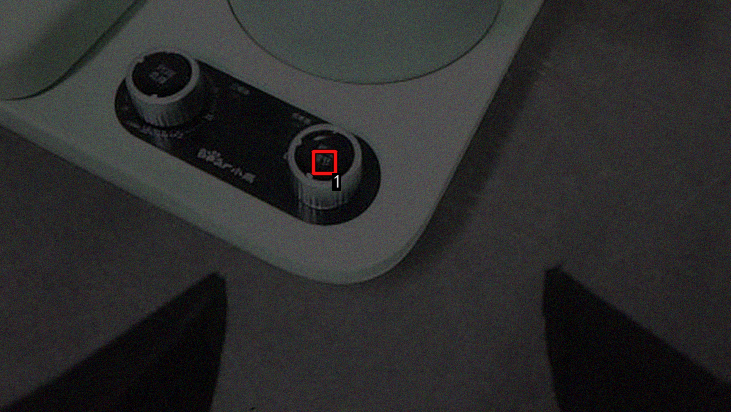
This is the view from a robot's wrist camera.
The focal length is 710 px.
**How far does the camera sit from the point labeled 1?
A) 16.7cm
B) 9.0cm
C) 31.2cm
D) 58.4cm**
C

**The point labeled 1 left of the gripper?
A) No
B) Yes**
B

